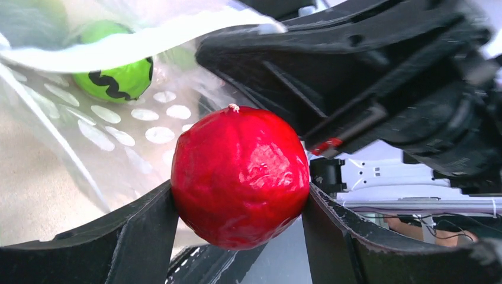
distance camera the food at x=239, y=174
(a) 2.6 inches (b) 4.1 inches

b

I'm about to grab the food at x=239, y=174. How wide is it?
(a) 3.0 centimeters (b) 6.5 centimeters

b

